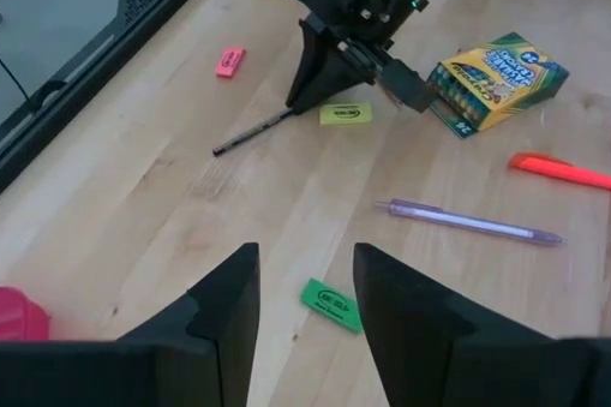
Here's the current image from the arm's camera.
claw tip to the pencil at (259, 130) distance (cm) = 28
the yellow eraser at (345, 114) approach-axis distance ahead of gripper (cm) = 29
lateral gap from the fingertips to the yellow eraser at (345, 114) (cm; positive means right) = 6
